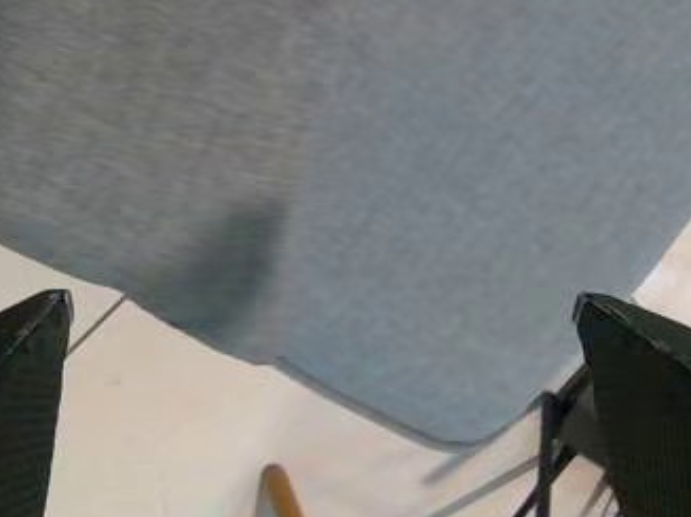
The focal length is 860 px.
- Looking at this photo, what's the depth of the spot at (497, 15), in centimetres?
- 22.5 centimetres
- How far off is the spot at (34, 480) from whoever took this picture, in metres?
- 0.092 metres
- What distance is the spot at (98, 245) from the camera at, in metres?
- 0.196 metres
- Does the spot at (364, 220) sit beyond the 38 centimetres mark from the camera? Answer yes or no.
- no
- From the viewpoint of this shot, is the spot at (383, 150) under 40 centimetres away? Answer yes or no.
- yes
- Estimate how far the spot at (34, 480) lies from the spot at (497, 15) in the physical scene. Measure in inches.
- 6.9 inches
